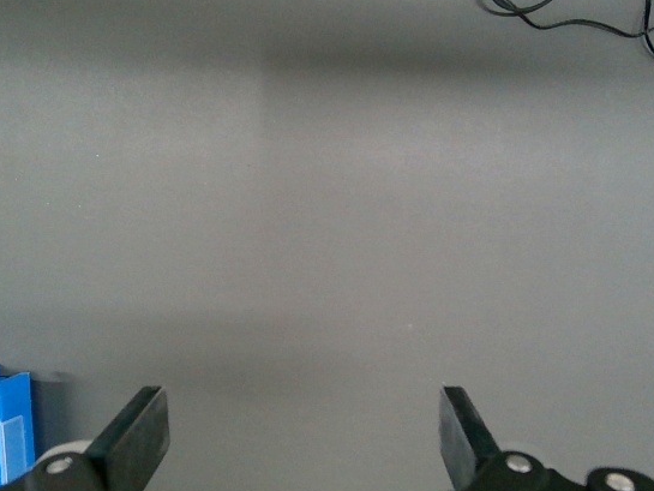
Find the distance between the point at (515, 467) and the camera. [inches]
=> approx. 4.0 inches
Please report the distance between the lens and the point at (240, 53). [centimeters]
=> approx. 57.1 centimeters
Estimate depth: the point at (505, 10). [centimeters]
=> approx. 55.1 centimeters
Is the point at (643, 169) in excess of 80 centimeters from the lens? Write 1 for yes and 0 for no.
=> 0
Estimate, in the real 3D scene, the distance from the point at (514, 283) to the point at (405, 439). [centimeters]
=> approx. 24.9 centimeters
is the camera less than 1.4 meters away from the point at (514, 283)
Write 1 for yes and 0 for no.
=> 1
